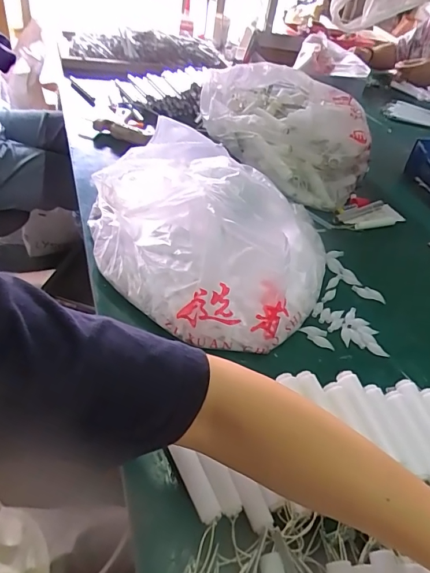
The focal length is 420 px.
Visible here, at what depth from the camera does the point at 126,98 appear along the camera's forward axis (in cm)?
95.5

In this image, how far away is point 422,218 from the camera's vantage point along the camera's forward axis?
77.7 cm

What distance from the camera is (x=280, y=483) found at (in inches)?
10.39

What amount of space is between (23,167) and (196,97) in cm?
50.6

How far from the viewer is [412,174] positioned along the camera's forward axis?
91.3 cm

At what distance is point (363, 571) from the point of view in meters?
0.289

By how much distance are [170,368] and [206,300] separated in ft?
0.662

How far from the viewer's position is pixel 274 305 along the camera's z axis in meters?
0.457

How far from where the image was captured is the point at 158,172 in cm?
48.1

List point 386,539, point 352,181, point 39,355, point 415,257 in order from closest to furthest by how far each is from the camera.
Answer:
point 39,355 → point 386,539 → point 415,257 → point 352,181

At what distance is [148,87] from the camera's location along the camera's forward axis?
0.973 meters

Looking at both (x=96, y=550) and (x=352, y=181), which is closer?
(x=96, y=550)

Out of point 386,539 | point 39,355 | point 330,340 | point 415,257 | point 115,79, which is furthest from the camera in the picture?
point 115,79

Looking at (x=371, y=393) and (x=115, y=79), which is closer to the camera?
(x=371, y=393)

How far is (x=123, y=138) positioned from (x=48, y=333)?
653mm

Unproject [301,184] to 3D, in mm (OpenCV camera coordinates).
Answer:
(151, -179, 728)

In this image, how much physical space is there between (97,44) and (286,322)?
1.083 meters

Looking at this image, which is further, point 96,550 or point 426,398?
point 96,550

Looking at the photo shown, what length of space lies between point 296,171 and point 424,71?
916 millimetres

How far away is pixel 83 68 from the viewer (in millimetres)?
1026

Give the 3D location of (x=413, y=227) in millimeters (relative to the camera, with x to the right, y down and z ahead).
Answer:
(355, -105, 743)

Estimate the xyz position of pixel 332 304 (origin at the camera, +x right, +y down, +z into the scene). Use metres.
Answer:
(0.153, 0.023, 0.543)

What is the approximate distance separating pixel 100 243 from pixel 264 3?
1.623 m
